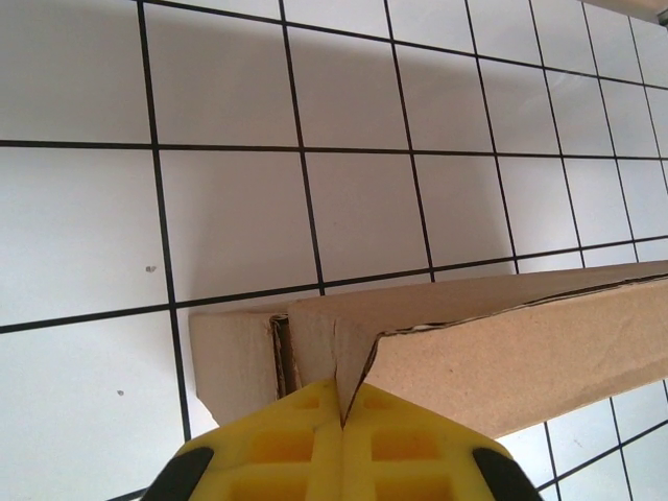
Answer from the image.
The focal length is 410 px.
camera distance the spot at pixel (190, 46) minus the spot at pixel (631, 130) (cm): -22.9
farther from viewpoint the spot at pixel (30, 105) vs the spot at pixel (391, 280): spot at pixel (391, 280)
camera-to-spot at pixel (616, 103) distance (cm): 49.9
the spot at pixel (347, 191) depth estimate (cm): 31.3
